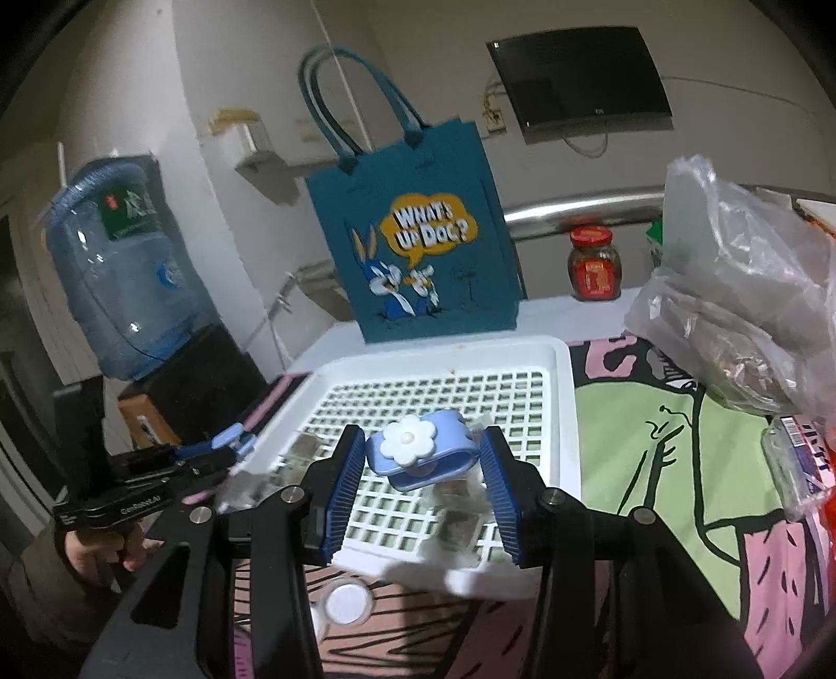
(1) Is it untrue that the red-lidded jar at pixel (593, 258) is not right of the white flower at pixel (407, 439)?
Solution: yes
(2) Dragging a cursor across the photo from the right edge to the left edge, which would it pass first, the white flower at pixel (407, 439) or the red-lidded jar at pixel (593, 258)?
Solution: the red-lidded jar
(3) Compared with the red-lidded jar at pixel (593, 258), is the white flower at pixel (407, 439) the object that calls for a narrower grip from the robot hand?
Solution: yes
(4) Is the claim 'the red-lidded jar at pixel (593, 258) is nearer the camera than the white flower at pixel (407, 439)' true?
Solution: no
